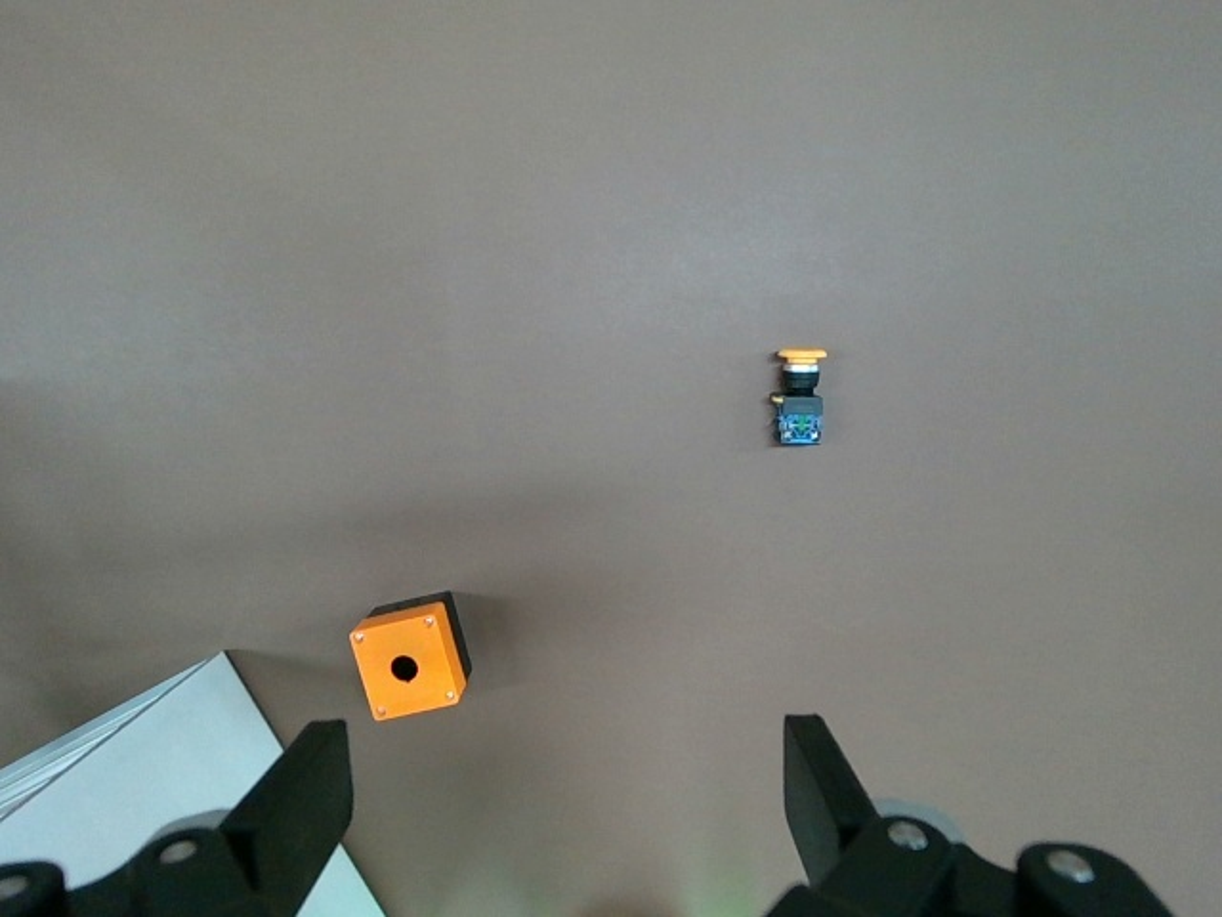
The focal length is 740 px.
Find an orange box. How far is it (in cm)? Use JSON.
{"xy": [409, 648], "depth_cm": 58.9}
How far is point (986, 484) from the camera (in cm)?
63.5
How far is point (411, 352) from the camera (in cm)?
61.9
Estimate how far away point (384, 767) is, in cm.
66.9
